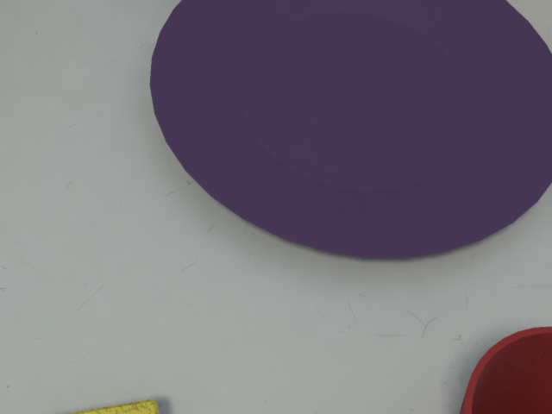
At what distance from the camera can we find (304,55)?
0.546 meters

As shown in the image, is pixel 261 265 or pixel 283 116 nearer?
pixel 261 265

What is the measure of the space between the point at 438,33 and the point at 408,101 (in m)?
0.068

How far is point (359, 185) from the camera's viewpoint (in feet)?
1.601

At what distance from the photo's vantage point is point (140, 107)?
1.689 feet

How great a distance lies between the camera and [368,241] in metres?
0.450

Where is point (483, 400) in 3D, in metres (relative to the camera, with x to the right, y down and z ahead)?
(0.095, 0.089, 0.373)

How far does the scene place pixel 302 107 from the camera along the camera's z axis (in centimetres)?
52.0

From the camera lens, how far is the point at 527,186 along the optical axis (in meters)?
0.479

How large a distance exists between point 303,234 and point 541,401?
149 mm

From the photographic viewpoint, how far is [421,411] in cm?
41.5

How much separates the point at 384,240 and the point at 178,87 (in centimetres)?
16.2

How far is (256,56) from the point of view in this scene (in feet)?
1.778

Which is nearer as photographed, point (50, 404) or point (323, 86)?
point (50, 404)

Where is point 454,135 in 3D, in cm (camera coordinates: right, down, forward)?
(11.4, -4.5, 51.6)

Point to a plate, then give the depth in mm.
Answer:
(360, 117), 518 mm

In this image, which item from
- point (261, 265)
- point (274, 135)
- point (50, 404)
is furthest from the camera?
point (274, 135)
